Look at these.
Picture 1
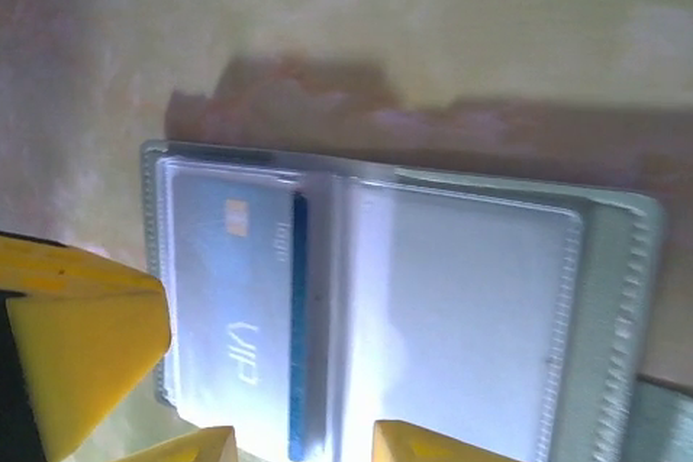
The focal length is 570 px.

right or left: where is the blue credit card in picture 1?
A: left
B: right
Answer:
A: left
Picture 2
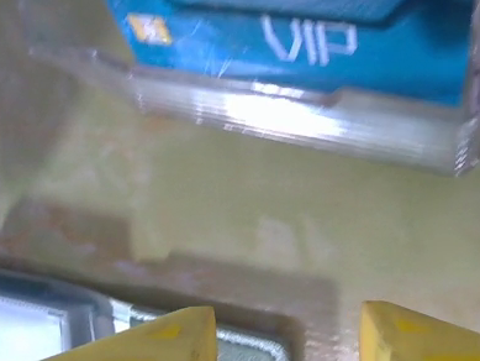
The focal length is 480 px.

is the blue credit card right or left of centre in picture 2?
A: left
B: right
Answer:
B: right
